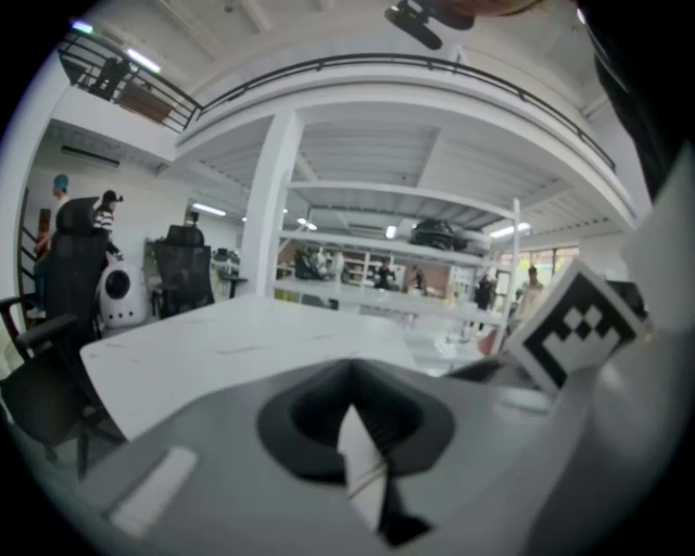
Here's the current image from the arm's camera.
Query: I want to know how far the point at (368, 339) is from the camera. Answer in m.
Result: 0.477
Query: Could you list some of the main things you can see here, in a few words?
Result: Table, office chairs, shelving, people, black-and-white marker
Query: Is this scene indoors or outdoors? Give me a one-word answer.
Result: Indoors
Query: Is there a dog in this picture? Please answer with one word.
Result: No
